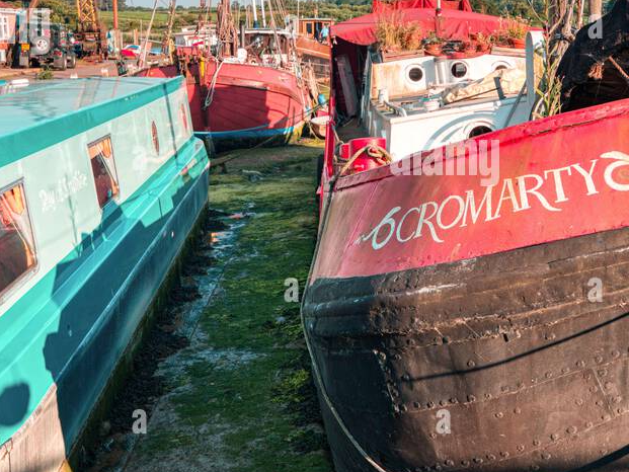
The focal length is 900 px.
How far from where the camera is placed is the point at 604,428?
3.33 metres

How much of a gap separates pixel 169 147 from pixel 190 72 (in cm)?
775

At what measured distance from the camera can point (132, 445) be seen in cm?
614

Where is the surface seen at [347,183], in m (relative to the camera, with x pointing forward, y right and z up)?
(4.95, 0.19, 0.29)

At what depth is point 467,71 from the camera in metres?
9.33

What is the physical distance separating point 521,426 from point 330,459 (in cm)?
247

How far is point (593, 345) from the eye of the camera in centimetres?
323

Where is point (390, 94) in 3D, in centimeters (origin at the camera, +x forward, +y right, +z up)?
(936, 80, 149)

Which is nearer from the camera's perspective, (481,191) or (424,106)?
(481,191)

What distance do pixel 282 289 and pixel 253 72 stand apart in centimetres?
992

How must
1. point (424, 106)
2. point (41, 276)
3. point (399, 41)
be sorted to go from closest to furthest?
1. point (41, 276)
2. point (424, 106)
3. point (399, 41)

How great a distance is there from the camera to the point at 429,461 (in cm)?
355

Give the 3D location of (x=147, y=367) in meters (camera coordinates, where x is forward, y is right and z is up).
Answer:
(7.44, -1.31, -1.04)

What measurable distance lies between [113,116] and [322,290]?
4.78m

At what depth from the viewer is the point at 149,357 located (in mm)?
7638

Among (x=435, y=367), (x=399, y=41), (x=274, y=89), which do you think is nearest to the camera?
(x=435, y=367)

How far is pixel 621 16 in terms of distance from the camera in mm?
4423

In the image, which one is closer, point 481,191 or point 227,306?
point 481,191

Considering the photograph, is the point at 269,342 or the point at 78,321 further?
the point at 269,342

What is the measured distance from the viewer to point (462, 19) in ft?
36.9

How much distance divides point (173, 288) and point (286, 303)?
1237 mm

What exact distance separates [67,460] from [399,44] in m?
6.39

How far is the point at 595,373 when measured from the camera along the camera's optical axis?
326 cm
